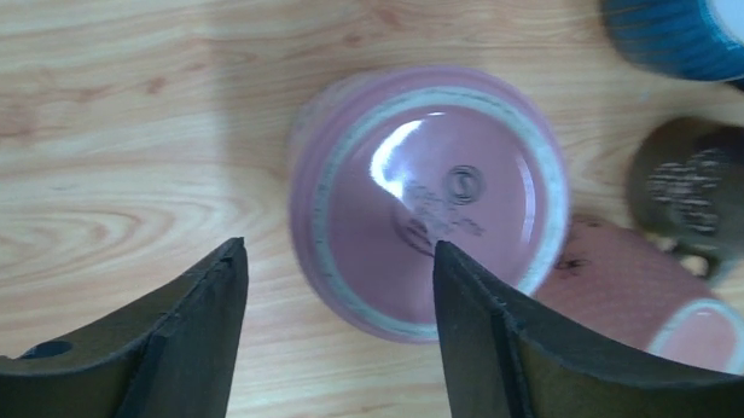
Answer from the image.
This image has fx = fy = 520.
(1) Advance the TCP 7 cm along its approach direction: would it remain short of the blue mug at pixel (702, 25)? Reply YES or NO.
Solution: YES.
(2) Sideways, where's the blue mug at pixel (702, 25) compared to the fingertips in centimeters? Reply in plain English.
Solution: With respect to the gripper tips, the lateral displacement of the blue mug at pixel (702, 25) is 14.5 cm right.
